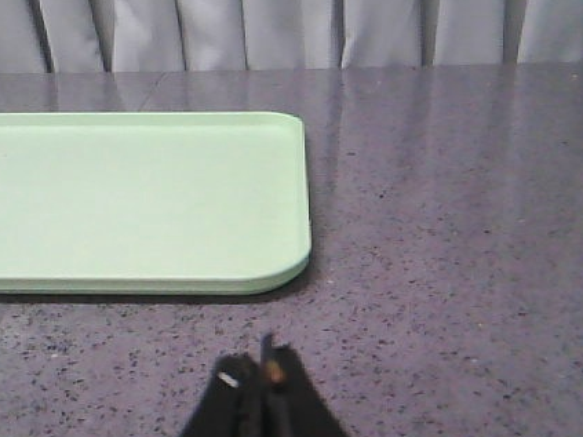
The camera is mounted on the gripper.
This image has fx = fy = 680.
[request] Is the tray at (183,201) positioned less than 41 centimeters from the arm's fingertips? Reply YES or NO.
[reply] YES
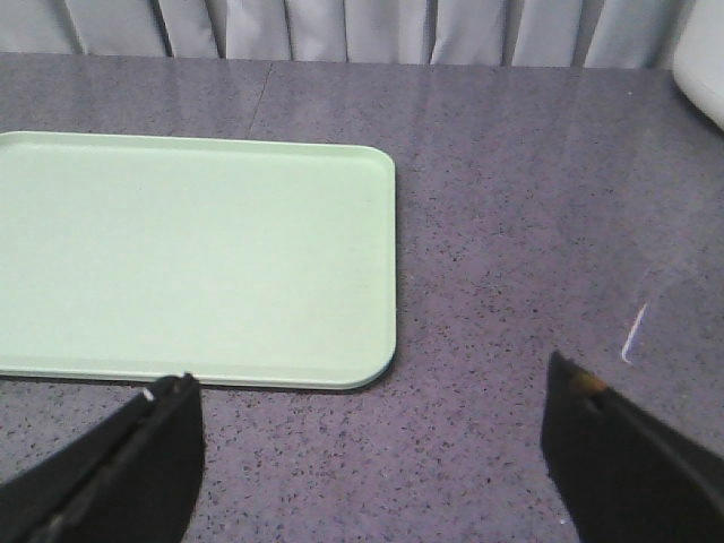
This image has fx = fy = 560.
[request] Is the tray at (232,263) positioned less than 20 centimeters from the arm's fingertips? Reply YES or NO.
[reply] NO
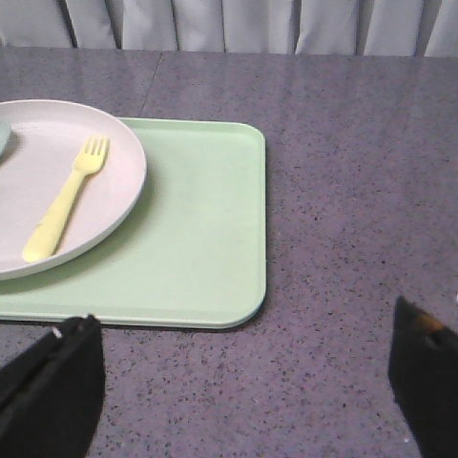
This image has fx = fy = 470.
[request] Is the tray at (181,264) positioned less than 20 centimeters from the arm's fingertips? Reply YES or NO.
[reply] NO
